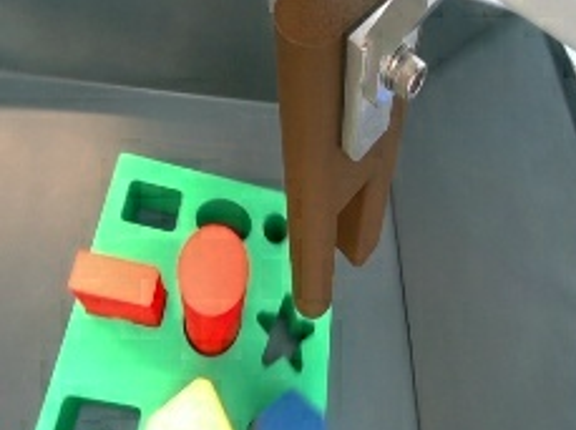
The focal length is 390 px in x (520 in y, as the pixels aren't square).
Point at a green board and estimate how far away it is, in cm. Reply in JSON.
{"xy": [152, 209], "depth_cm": 42.5}
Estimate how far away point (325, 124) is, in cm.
14.0
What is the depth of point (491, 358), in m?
0.386
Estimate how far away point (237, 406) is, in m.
0.339
